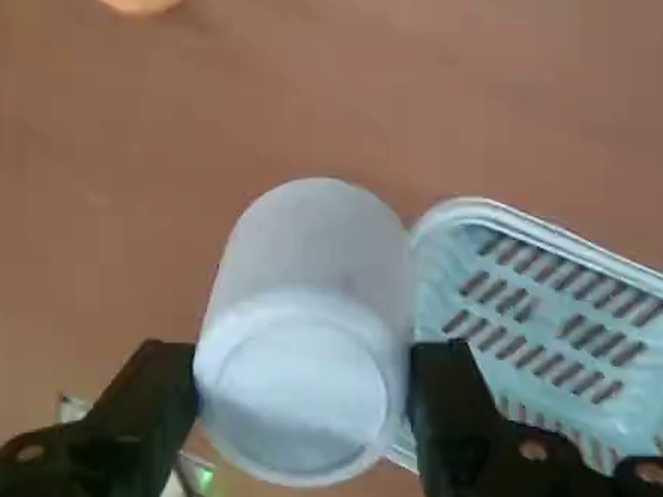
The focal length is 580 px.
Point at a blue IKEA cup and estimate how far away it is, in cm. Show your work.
Location: (303, 328)
Edges: (202, 324), (409, 339)
Size in the image = √((409 - 202)² + (339 - 324)²) = 208 px
Real size ≈ 4.6 cm
Depth = focal length · real size / size in the image = 580 · 4.6 / 208 = 12.8 cm
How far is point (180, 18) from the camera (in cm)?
57.8
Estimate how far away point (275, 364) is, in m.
0.122
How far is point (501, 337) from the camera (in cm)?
53.6
